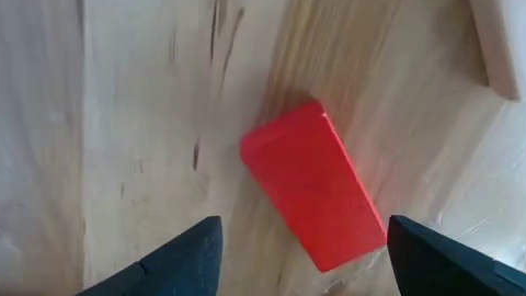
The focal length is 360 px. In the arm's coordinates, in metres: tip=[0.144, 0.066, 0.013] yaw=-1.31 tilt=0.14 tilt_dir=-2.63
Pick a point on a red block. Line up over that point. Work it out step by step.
Red block: pixel (294, 152)
Going straight down, the gripper lands at: (303, 200)
Offset right in the image: about -0.004 m
Offset up in the image: about 0.018 m
Image right, in the arm's axes = (cos(yaw), sin(yaw)) = (cos(-1.31), sin(-1.31)) = (0.258, -0.966)
Image up, in the arm's axes = (-sin(yaw), cos(yaw)) = (0.966, 0.258)
Move = offset right * image right + offset up * image up = -0.004 * (0.258, -0.966) + 0.018 * (0.966, 0.258) = (0.016, 0.009) m
Goal = tip + move = (0.144, 0.066) + (0.016, 0.009) = (0.160, 0.075) m
Length of the move = sqrt(0.016^2 + 0.009^2) = 0.018 m
Already lined up (within 0.02 m)? 0.018 < 0.02, so yes
